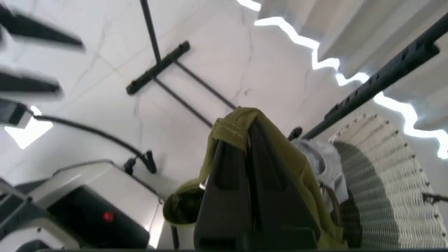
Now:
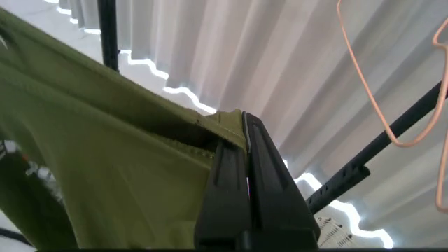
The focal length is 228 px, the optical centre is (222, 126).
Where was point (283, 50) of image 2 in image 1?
out of view
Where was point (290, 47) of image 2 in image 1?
out of view
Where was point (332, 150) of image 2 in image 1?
[398, 41]
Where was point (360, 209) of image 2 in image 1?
[419, 109]
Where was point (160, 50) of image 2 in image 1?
out of view
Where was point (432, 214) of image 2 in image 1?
out of view
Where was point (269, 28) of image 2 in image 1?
out of view
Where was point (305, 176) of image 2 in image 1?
[358, 75]
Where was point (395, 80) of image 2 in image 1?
out of view
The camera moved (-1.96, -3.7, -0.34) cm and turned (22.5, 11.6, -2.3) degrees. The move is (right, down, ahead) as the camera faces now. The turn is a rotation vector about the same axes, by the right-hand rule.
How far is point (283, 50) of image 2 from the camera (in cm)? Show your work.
Match in image 1: out of view, so can't triangulate
Estimated depth ≈ 108.9 cm
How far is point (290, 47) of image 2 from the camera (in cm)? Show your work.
Match in image 1: out of view, so can't triangulate
Estimated depth ≈ 106.1 cm
